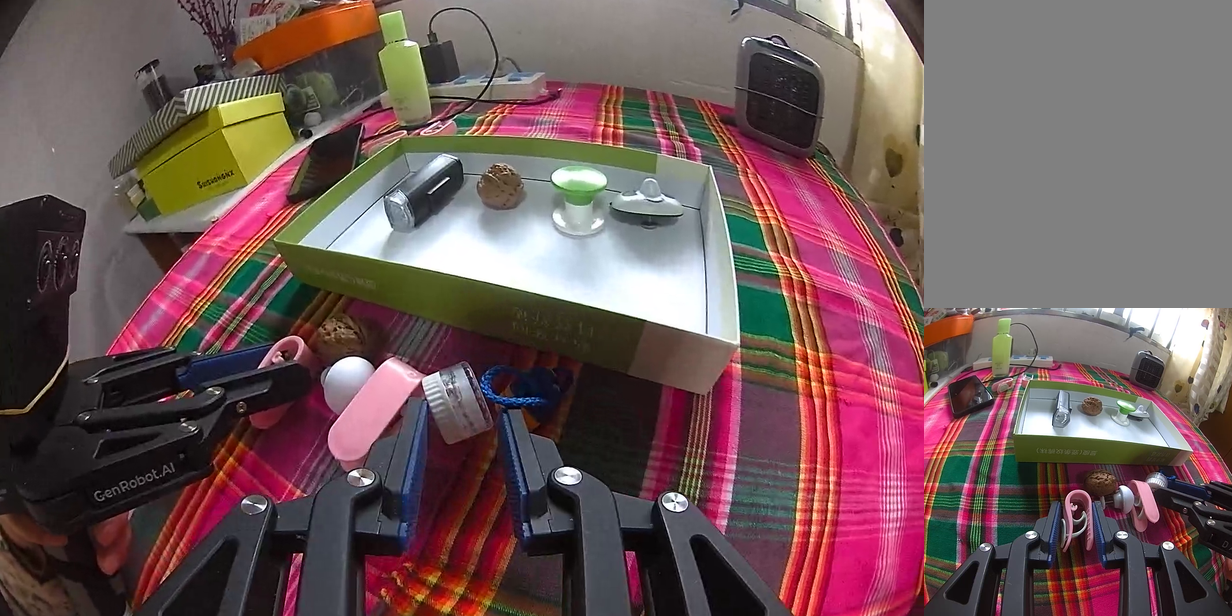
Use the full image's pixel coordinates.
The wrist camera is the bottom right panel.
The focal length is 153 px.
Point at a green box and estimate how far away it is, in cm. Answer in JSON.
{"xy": [1101, 451], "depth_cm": 15.2}
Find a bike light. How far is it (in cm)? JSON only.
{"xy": [1061, 410], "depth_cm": 17.7}
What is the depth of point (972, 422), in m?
0.176
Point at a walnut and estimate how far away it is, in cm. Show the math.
Position in the image: (1101, 482)
Opposite edges: (1084, 480), (1116, 485)
Apparent size = sqrt((1116 - 1084)**2 + (485 - 480)**2) = 32 px
Real size ~ 2.8 cm
Distance = focal length * real size / apparent size = 153 * 2.8 / 32 = 13.4 cm
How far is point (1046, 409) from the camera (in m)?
0.220
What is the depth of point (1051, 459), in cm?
15.1
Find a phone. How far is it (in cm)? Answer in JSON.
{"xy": [970, 395], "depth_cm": 20.3}
